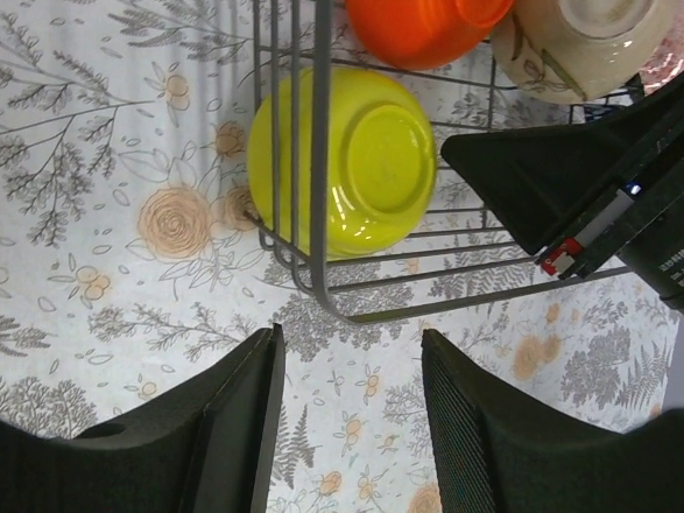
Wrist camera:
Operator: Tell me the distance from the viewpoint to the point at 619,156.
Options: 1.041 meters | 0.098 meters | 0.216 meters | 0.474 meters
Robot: 0.216 meters
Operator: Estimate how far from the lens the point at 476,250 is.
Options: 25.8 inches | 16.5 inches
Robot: 16.5 inches
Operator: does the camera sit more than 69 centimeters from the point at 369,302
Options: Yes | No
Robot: No
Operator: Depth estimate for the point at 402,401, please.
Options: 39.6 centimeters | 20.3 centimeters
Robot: 39.6 centimeters
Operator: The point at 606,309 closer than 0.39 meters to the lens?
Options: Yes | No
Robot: No
